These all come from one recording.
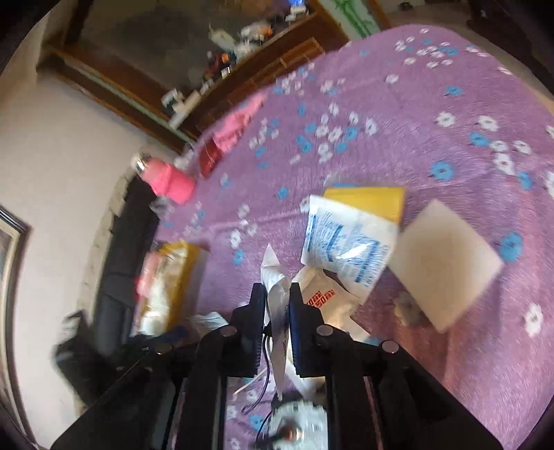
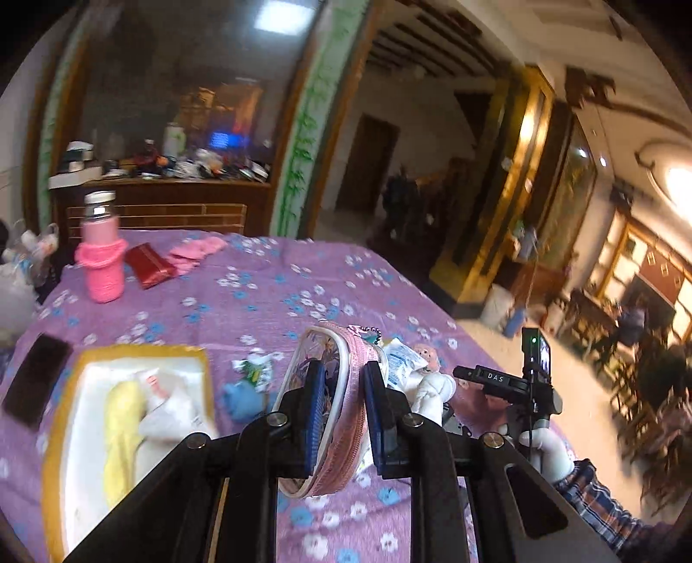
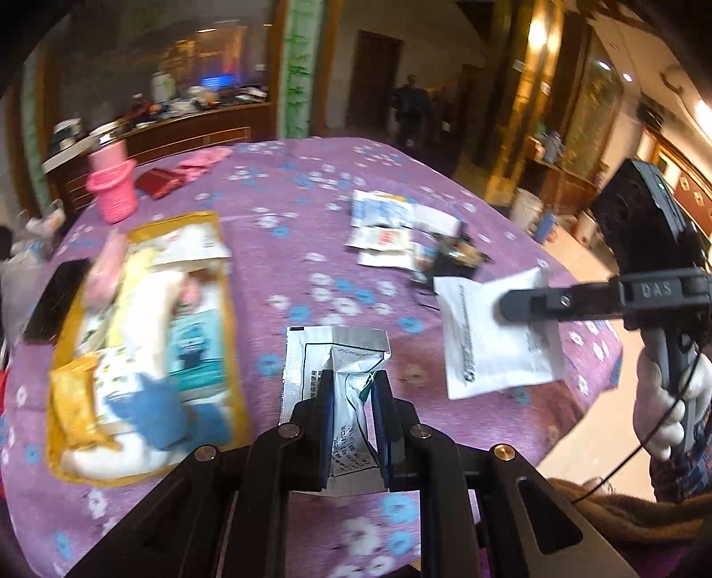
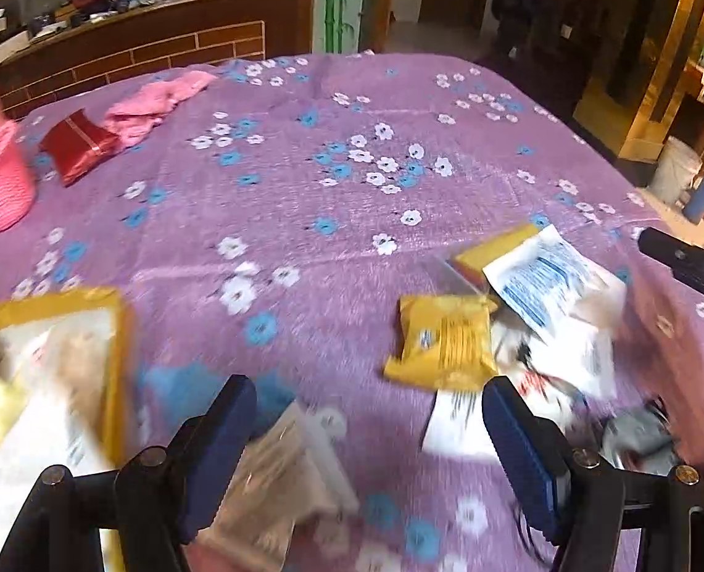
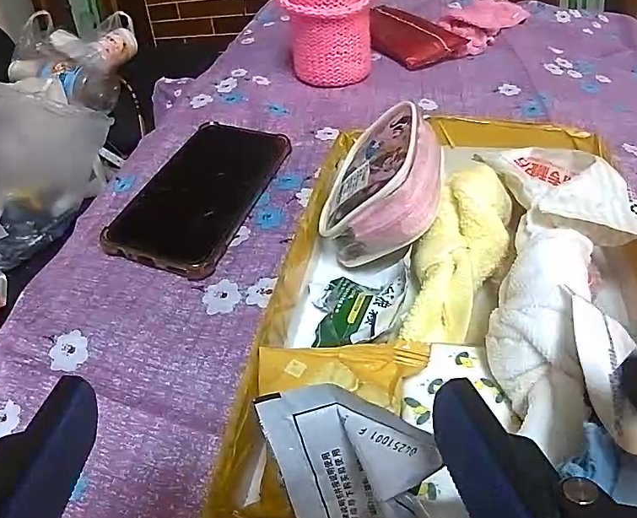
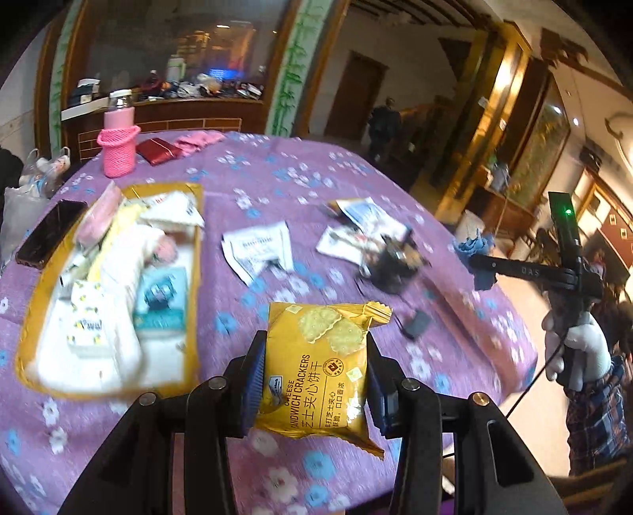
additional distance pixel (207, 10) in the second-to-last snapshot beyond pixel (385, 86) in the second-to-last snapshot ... 767 mm
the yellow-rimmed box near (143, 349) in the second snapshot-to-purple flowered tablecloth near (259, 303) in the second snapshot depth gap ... 226 mm
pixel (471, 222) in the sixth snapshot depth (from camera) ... 2158 mm
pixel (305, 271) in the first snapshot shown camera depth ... 205 mm
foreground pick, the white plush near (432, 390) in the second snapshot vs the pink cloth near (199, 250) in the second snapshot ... the white plush
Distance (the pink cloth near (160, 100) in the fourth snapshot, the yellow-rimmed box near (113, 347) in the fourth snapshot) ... 356 mm
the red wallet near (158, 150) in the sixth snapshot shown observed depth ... 432 mm
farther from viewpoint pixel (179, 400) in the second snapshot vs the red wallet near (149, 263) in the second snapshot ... the red wallet near (149, 263) in the second snapshot
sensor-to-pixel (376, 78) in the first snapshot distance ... 254 mm
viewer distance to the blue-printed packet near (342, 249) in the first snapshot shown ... 163 mm
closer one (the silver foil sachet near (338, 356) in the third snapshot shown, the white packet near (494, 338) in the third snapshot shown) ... the silver foil sachet
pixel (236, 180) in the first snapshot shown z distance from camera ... 387 mm
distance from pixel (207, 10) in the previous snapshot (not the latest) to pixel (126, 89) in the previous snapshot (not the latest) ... 334 mm
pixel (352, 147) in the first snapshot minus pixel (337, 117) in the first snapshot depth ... -43 mm
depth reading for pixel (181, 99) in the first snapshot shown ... 1128 mm
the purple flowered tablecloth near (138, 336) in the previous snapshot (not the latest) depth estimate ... 257 mm
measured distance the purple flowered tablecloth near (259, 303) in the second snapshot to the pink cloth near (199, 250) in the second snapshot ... 204 mm
